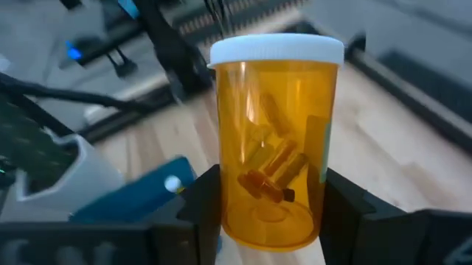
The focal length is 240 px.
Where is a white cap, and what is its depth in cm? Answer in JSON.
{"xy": [277, 46], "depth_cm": 7.0}
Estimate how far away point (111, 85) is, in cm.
251.1
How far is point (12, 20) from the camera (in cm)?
420.9
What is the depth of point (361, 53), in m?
0.56
